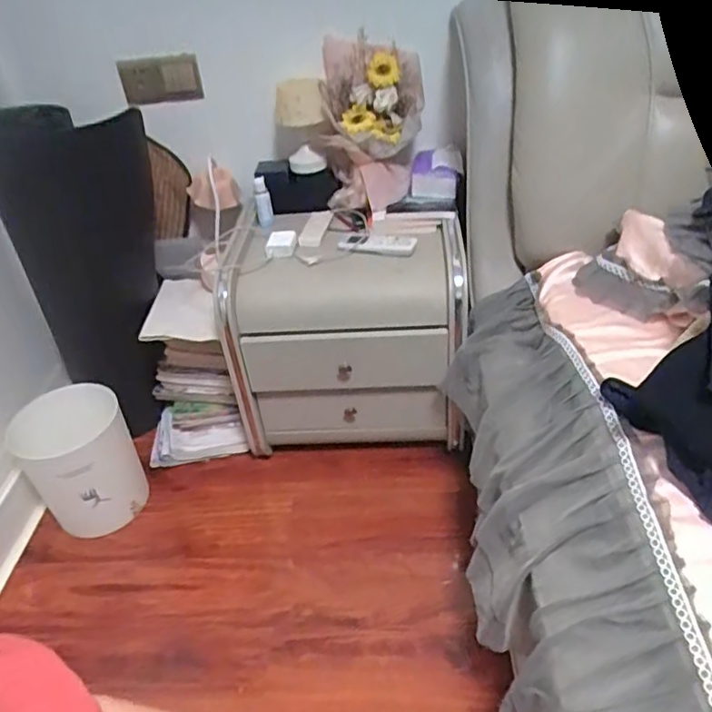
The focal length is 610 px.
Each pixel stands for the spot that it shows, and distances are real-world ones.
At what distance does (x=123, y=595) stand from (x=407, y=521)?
1.850ft

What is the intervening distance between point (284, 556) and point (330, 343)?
427 mm

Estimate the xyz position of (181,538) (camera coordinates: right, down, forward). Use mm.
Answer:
(-356, 372, 1240)

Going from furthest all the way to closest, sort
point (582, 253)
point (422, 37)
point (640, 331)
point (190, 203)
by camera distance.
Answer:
point (190, 203), point (422, 37), point (582, 253), point (640, 331)

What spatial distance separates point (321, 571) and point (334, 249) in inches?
24.51

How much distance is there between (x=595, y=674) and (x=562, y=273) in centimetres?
64.2

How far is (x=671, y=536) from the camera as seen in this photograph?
649 mm

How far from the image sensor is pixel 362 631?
103.8cm

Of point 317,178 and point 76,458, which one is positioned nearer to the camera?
point 76,458

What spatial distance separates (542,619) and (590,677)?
0.271 ft

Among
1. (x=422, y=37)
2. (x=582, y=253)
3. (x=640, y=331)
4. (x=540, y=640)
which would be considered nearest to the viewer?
(x=540, y=640)

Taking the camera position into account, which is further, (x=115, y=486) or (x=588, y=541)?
(x=115, y=486)

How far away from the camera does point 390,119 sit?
48.37 inches

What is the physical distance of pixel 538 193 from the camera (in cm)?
109.8

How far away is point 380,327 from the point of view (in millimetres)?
1139

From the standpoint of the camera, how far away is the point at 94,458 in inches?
45.32

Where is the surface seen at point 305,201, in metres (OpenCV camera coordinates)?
(-0.108, -0.331, 1.300)

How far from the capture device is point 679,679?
1.837ft

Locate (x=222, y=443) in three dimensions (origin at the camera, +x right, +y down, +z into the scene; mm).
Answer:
(-301, 199, 1380)

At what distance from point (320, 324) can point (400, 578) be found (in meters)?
0.492

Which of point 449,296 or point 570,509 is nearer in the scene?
point 570,509

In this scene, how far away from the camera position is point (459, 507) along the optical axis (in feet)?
4.009

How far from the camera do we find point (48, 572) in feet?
3.962
